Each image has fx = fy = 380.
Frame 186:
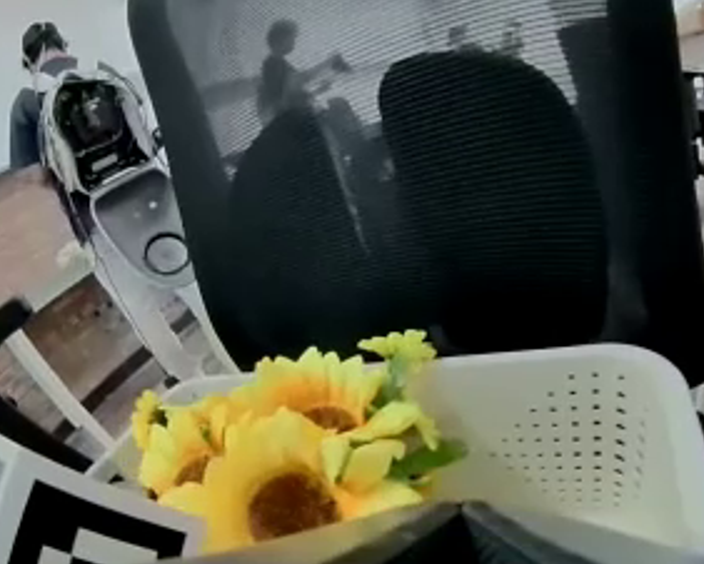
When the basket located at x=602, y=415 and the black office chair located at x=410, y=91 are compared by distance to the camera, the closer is the basket.
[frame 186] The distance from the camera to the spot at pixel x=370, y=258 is 29.6 cm.
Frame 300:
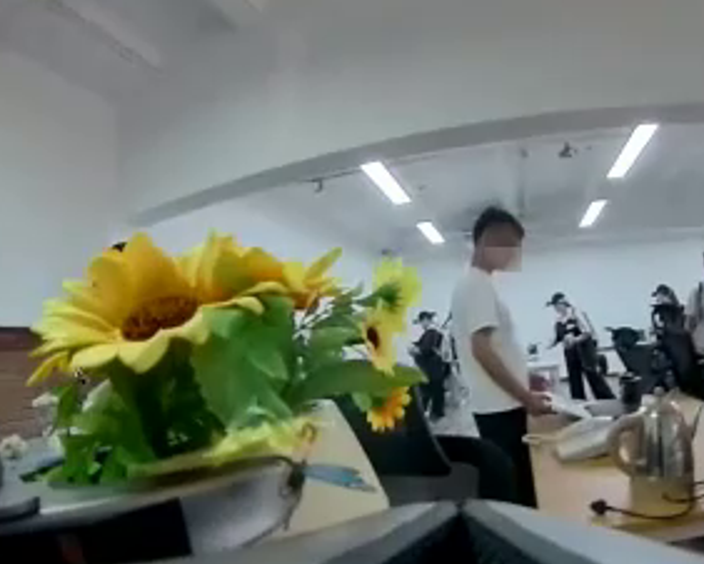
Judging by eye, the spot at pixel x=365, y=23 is 196.6 cm from the camera.
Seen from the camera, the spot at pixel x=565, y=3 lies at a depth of 154.2 cm.
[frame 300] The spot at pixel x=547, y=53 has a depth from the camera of 155.5 cm.
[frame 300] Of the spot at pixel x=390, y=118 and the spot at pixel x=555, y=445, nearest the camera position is the spot at pixel x=555, y=445.
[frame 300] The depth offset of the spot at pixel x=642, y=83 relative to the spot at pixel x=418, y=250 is -468.9 cm.
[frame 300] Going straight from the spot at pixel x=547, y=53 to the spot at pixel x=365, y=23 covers 101.7 cm.
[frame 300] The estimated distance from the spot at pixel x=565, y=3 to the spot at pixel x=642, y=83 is 61.6 cm.
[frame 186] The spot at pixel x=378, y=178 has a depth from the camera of 27.4 cm.
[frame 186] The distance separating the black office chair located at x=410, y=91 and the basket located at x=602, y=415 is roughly 23.4 cm.
